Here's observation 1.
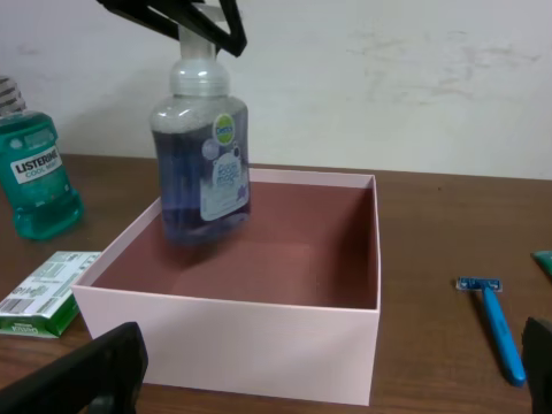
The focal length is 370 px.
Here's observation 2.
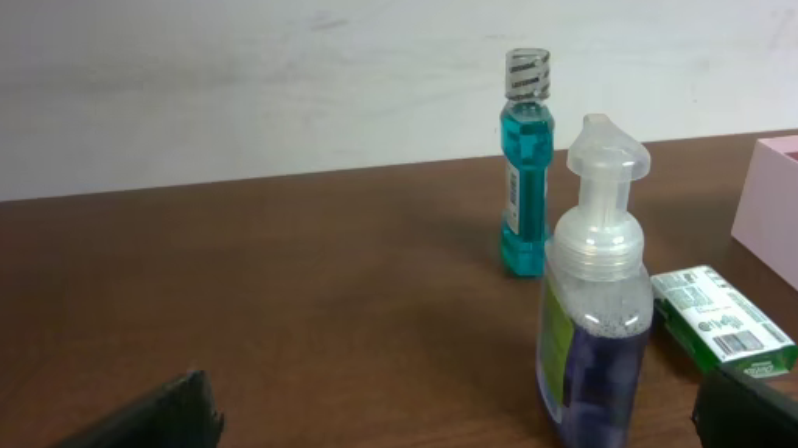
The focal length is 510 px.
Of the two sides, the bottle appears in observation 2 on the right.
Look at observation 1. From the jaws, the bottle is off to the left as seen in the photo.
